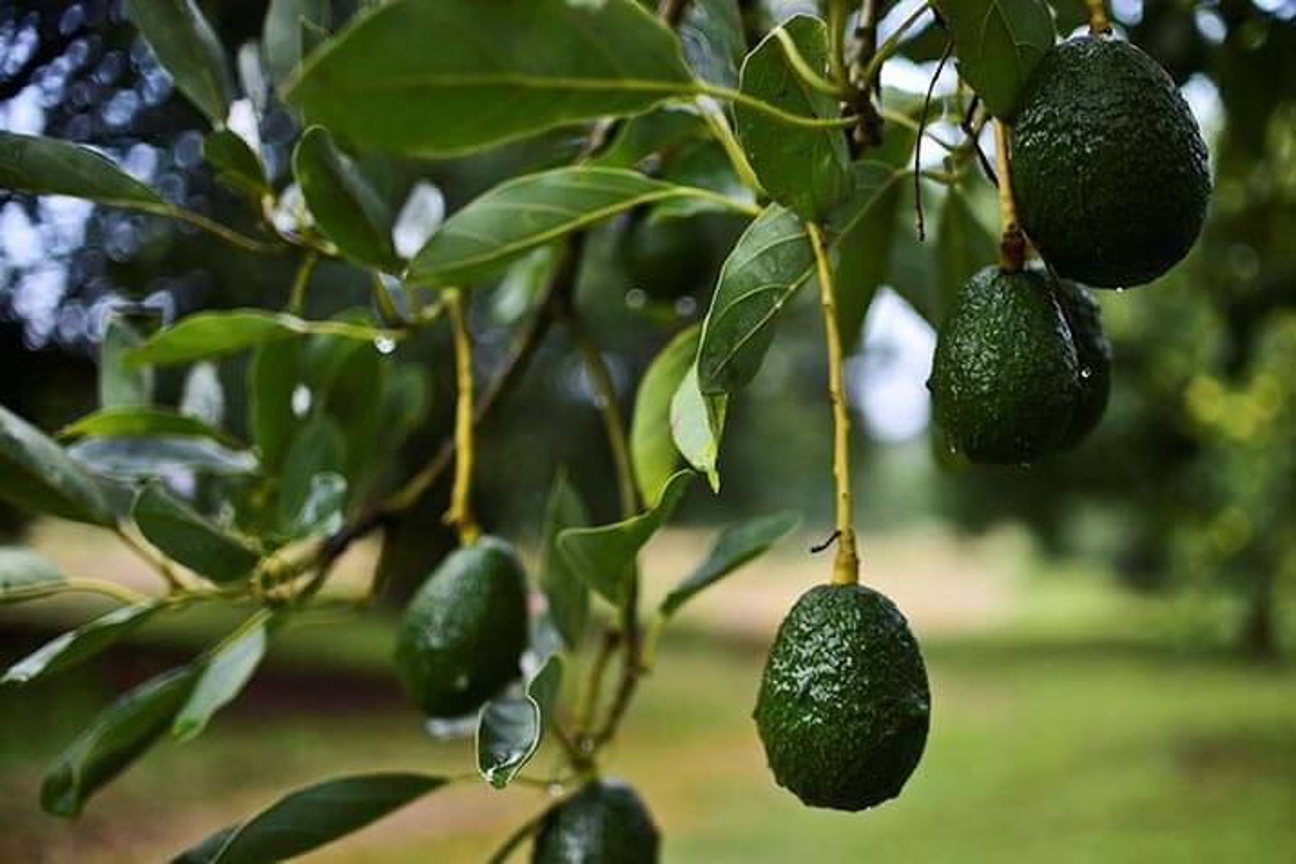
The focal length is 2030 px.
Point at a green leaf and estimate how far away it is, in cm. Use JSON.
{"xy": [533, 218], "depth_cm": 87.3}
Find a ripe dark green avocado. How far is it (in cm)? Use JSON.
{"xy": [1108, 163], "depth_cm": 77.1}
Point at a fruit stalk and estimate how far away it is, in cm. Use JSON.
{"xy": [840, 415], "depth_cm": 79.9}
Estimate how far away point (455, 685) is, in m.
1.044
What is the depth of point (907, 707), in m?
0.812
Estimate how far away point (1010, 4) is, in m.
0.770
